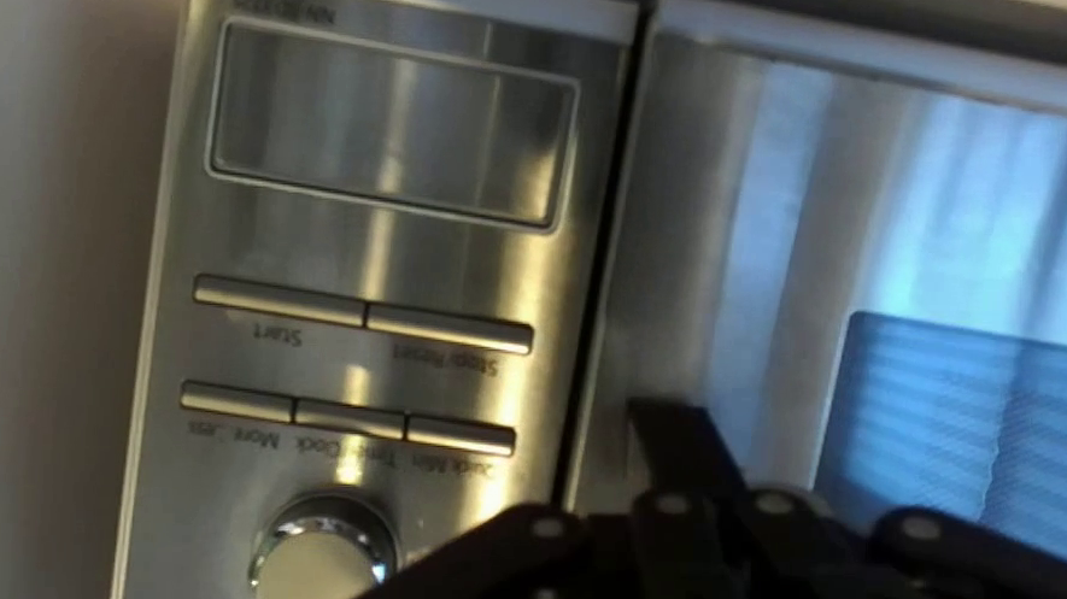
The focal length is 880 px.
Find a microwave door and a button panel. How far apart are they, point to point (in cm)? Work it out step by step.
Microwave door: pixel (910, 252), depth ≈ 17.5 cm
Button panel: pixel (368, 258), depth ≈ 17.0 cm
Gap in the image plane ≈ 10.6 cm
Depth gap = 17.5 - 17.0 = 0.5 cm
Total distance = √(gap in the image plane² + depth gap²) = √(10.6² + 0.5²) = 10.6 cm
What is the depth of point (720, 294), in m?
0.173
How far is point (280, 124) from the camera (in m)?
0.166
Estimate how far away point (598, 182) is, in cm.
17.1
